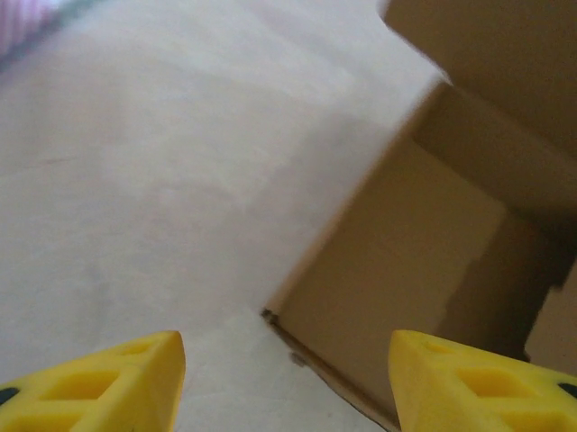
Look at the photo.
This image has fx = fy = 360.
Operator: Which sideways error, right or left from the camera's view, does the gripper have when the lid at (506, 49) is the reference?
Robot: left
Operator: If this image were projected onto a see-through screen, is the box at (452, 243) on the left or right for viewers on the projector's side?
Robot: right
